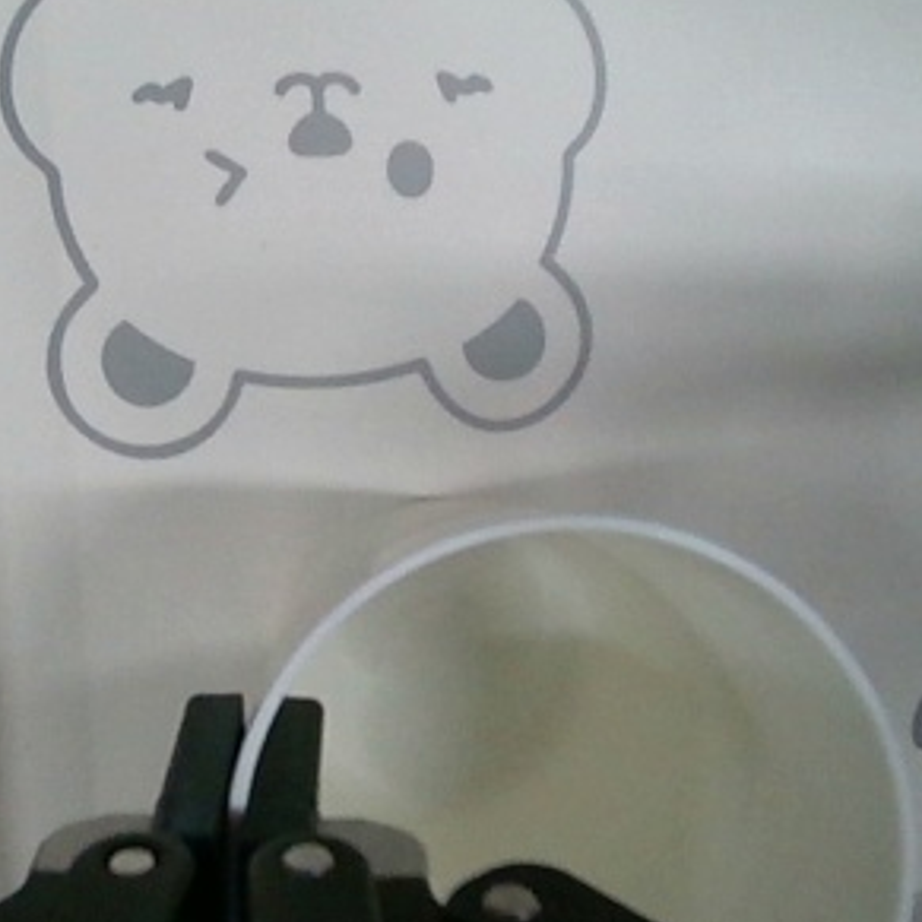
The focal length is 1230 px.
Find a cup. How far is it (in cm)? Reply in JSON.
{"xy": [594, 698], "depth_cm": 21.0}
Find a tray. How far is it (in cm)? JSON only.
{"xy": [708, 175], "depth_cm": 22.0}
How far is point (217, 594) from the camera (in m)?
0.207
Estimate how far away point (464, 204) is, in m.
0.212
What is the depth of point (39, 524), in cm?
20.1
